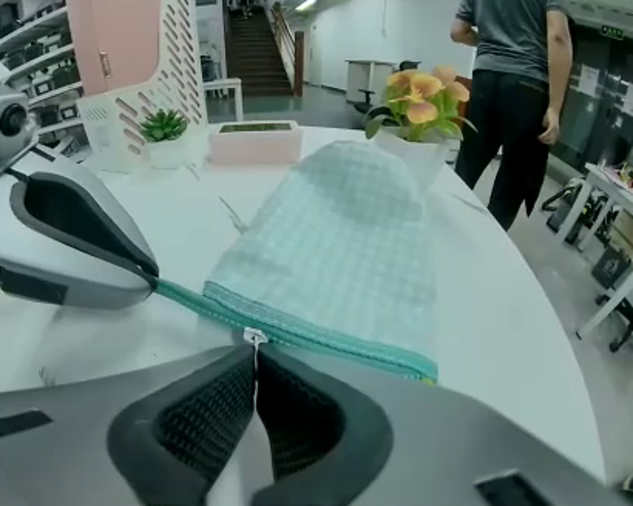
[request] Distance from camera: which is greater, the spot at (326, 47) or the spot at (335, 205)?
[reply] The spot at (326, 47).
[request] The spot at (264, 303) or the spot at (289, 201): which one is farther away from the camera?
[reply] The spot at (289, 201).
[request] Which one is more distant from the lens: the spot at (459, 263) or the spot at (456, 329)?
[reply] The spot at (459, 263).
[request] What's the distance to the spot at (340, 59) from the camera position? Give it in mm.
[reply] 3800 mm.
[request] Let me check the distance from the spot at (264, 303) to the spot at (289, 201). Give it in mm.
[reply] 81 mm.
[request] Now find how far the spot at (335, 205) is from the spot at (326, 47). Give it in mm.
[reply] 5755 mm.
